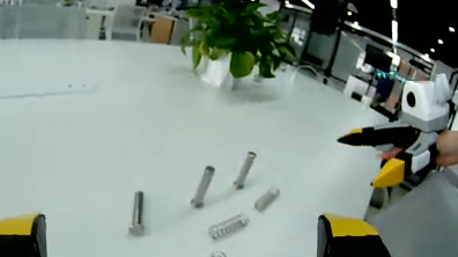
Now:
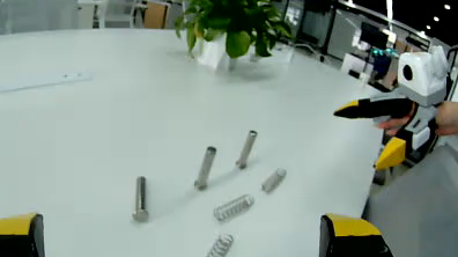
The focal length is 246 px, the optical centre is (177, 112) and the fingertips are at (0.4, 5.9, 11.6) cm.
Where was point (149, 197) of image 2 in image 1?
[146, 212]
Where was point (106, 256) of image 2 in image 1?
out of view
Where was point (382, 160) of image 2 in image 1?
[380, 177]
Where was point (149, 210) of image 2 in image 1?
[146, 224]
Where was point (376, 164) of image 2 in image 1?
[374, 182]
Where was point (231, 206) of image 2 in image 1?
[226, 225]
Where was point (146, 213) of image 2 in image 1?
[142, 227]
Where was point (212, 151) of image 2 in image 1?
[210, 170]
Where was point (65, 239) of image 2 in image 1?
[63, 246]
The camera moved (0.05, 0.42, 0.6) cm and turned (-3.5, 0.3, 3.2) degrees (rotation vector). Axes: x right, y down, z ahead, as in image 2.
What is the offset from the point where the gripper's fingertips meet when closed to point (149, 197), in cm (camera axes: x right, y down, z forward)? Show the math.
Same point in image 1: (146, 212)
Lens distortion: small
Without the rotation = (146, 212) rotated by (3.5, -0.3, -3.2) degrees = (151, 197)
Parallax in x = 151 - 149 = 2 px, too small to triangulate
Depth ≈ 26.2 cm
Right of the camera ≈ -3.1 cm
Down from the camera ≈ 9.5 cm
Offset = (right, down, depth) - fingertips = (-3.1, 9.5, 26.2) - (0.4, 5.9, 11.6) = (-3.5, 3.6, 14.6) cm
Between the fingers? no
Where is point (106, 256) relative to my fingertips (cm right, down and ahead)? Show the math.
Same point in image 1: out of view, so can't triangulate
Depth ≈ 18.6 cm
Right of the camera ≈ -6.3 cm
Down from the camera ≈ 12.9 cm
Offset = (right, down, depth) - fingertips = (-6.3, 12.9, 18.6) - (0.4, 5.9, 11.6) = (-6.7, 7.0, 7.0) cm
Between the fingers? no
